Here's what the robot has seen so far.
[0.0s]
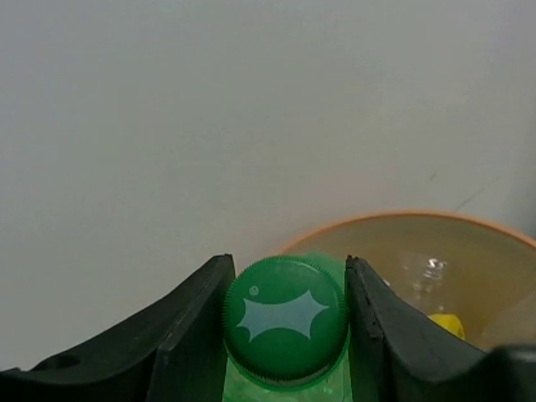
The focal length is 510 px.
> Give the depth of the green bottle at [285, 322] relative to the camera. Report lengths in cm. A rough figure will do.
11
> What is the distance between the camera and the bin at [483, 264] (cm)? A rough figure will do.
38
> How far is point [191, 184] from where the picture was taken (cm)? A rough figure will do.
34
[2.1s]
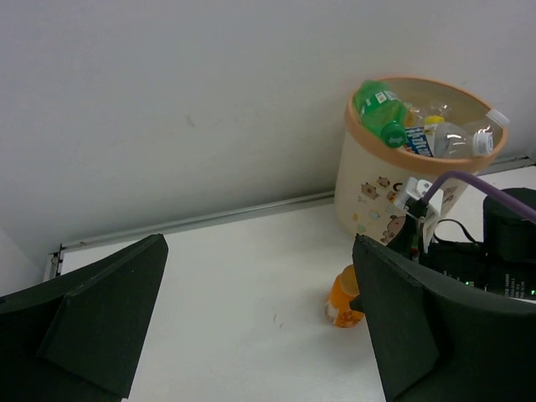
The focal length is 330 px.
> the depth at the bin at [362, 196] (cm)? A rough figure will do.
57
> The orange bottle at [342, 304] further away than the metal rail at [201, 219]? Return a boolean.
False
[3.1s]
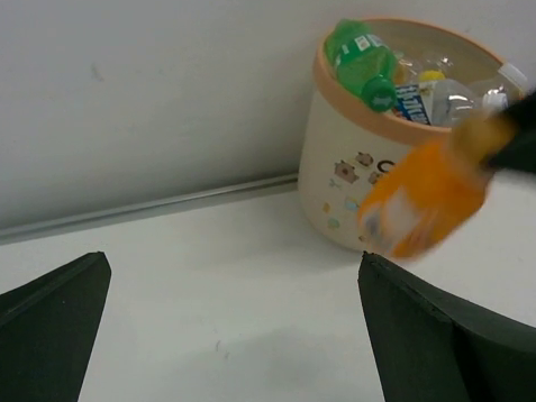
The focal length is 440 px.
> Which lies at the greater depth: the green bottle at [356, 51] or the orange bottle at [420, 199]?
green bottle
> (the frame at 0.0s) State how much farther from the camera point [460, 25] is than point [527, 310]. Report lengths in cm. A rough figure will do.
16
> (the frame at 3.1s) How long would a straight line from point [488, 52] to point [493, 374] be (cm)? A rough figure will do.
60
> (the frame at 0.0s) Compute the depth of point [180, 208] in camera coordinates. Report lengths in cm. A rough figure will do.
34
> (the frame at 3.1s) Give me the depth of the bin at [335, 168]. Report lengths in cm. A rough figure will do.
56
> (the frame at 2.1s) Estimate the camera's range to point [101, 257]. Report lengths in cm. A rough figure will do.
61
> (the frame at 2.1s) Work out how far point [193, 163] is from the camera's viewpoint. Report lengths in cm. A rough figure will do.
63
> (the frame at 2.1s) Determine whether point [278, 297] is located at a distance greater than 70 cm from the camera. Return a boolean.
False
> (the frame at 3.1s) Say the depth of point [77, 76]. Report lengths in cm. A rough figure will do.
52
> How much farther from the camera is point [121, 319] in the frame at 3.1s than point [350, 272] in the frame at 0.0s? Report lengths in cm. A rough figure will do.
40
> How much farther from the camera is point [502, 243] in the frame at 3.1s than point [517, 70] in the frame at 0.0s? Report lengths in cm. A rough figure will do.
15
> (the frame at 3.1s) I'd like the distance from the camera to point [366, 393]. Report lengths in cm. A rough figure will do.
51
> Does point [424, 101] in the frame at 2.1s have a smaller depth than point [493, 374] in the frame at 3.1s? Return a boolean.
False
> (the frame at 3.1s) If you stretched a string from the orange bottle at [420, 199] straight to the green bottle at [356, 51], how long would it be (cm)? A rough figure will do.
23
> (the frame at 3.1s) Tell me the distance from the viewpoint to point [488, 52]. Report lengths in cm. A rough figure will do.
57
